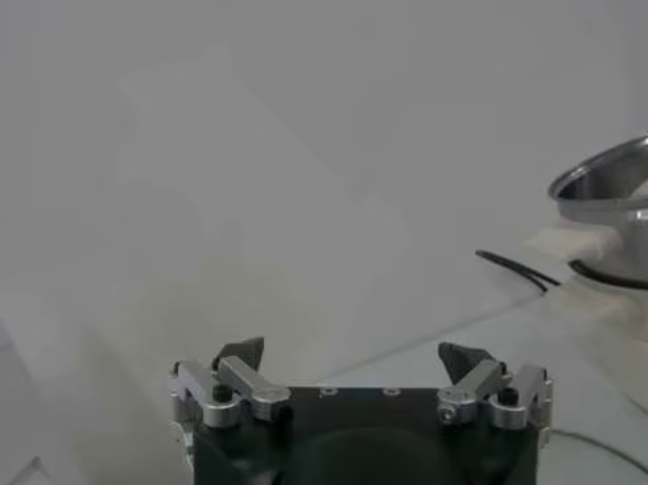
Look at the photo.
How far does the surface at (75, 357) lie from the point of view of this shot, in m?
It's 0.736 m away.
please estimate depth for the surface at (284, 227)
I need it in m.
I'd estimate 0.686 m.
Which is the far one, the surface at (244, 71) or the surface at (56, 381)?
Probably the surface at (56, 381).
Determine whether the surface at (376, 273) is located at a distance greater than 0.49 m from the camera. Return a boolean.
True
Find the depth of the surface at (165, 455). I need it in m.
It's about 0.771 m away.
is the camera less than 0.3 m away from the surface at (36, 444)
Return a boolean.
False
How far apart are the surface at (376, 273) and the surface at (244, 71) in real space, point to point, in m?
I'd say 0.369 m.
